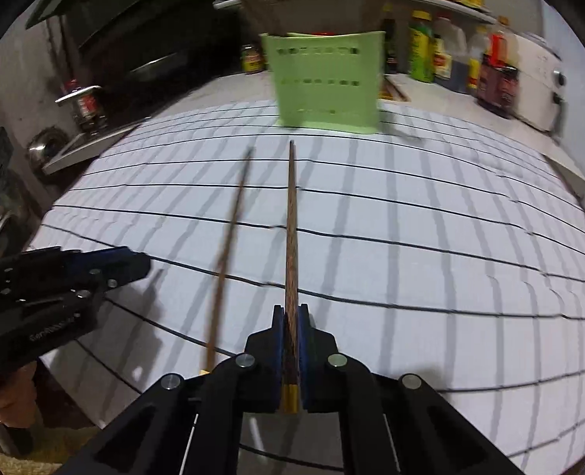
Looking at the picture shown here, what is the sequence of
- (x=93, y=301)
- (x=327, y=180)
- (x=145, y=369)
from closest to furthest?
(x=93, y=301) < (x=145, y=369) < (x=327, y=180)

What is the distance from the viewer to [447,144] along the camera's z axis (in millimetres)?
243

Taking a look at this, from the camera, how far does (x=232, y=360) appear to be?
74 millimetres

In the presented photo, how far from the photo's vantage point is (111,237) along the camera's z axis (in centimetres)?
19.7

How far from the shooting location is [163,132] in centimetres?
37.0

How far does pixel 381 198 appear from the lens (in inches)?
7.52

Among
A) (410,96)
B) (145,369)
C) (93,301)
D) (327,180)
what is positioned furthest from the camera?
(410,96)

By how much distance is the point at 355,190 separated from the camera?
0.200 m

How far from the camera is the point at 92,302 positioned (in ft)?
0.280

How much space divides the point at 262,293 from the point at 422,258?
4.29 inches

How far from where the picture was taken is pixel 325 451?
0.081 meters

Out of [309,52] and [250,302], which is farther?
[309,52]

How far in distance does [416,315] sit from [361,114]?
0.238 m

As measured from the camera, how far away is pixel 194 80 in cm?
67.4

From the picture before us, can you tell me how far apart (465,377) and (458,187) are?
0.177 m

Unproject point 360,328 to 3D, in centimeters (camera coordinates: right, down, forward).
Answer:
(3.8, 5.0, 12.3)

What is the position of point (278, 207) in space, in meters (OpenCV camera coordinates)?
(-0.012, -0.024, 0.193)

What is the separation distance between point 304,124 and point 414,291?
9.91 inches

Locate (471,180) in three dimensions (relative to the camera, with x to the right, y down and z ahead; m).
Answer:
(0.191, -0.065, 0.201)

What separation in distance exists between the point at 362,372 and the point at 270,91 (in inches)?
21.73

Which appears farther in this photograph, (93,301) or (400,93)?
(400,93)

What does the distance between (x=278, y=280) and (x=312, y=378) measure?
83 millimetres

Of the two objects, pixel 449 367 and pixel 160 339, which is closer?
pixel 449 367
